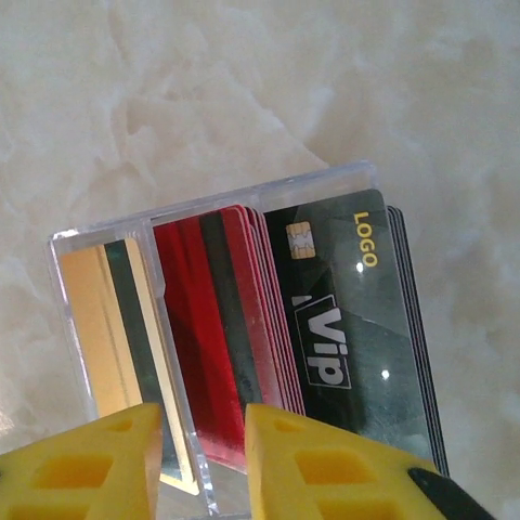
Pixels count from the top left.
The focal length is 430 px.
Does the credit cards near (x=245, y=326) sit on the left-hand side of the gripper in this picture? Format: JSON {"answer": false}
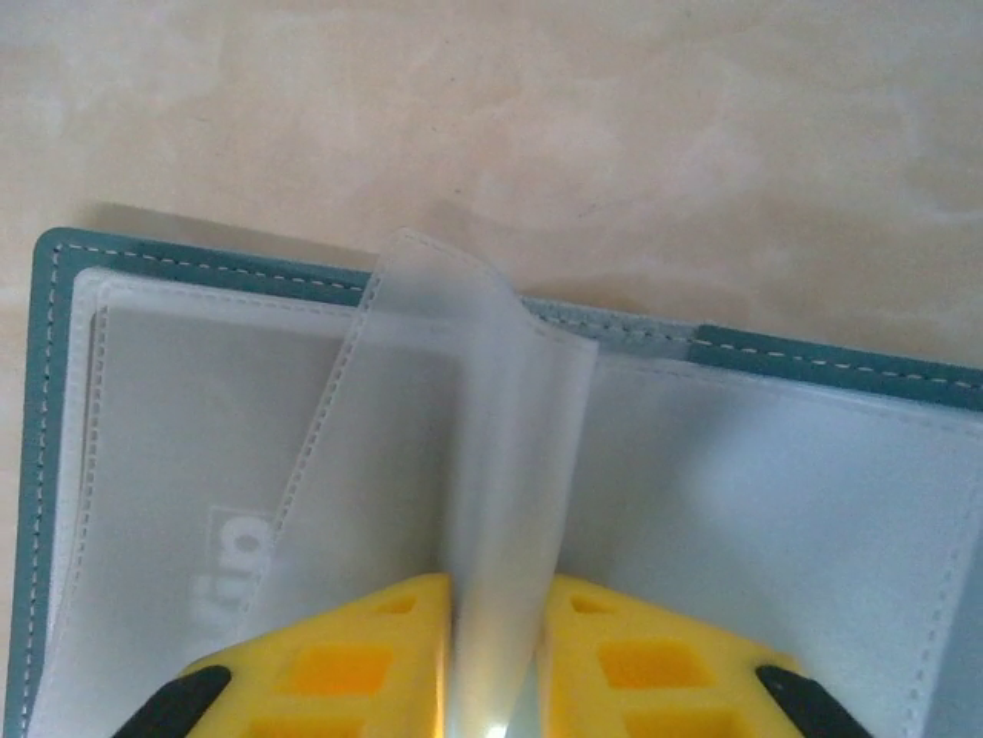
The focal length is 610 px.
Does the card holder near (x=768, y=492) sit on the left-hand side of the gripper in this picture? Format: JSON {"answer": false}
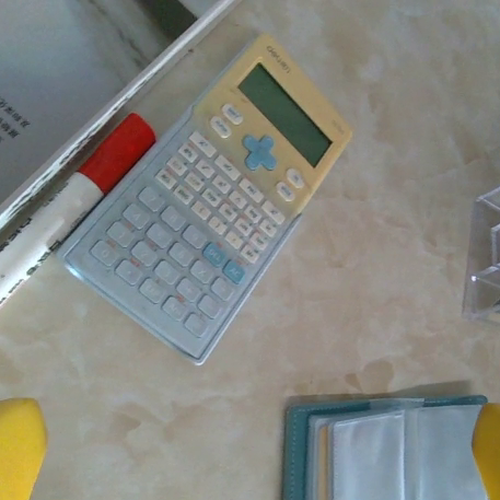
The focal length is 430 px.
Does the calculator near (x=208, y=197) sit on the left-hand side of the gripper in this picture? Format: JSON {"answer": true}
